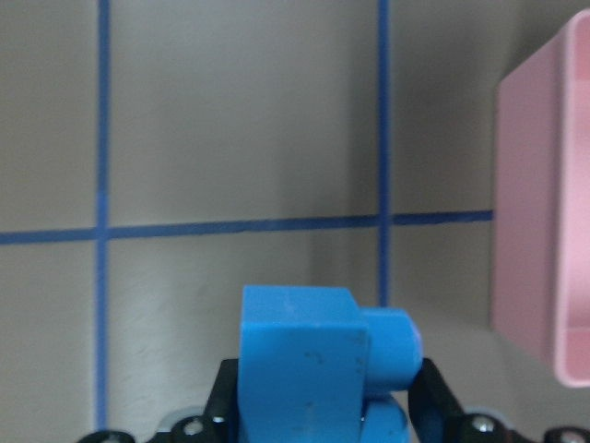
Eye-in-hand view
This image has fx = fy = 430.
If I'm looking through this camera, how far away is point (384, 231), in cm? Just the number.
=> 37.9
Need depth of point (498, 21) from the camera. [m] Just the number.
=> 0.386
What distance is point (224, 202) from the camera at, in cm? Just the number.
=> 37.0
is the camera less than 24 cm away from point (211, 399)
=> Yep.
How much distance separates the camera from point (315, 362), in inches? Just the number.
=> 4.9
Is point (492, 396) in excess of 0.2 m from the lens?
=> Yep.
